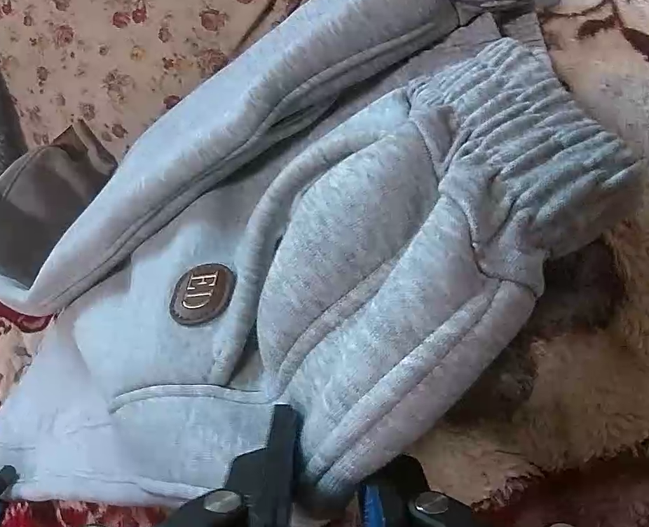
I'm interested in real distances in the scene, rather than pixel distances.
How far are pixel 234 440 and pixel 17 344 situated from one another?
76.6 centimetres

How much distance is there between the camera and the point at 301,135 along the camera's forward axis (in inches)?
8.25

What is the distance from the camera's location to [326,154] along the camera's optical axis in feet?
0.449

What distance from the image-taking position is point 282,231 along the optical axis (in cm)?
14.1

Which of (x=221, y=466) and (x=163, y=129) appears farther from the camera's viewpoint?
(x=163, y=129)

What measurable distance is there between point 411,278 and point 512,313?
25 millimetres

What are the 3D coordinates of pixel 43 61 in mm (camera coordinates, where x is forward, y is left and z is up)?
(460, 388, 295)

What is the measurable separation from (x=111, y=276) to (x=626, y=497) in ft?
1.006

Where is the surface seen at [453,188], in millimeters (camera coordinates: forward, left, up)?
(100, -31, 19)

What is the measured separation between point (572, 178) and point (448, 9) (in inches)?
4.63

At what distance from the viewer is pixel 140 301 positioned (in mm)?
210

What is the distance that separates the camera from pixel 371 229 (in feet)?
0.362

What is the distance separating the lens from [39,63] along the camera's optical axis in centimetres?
46.2

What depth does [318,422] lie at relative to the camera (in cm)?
9.8

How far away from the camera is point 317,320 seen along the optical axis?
0.114 m

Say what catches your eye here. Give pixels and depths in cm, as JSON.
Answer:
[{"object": "grey pants", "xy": [326, 217], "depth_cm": 11.7}]

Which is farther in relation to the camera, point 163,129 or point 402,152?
point 163,129

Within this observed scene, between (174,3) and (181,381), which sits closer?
(181,381)
